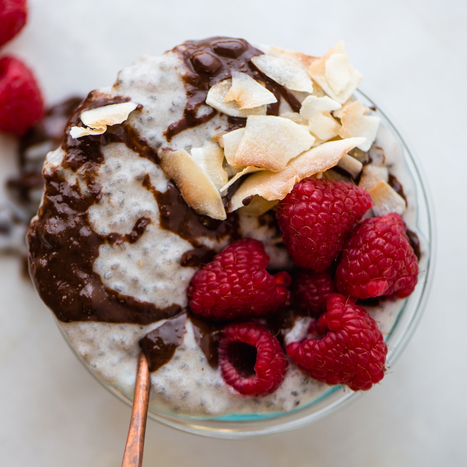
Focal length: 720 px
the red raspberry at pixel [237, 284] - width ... 16 mm
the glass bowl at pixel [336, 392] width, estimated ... 84 mm
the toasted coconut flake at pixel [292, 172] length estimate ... 34 mm
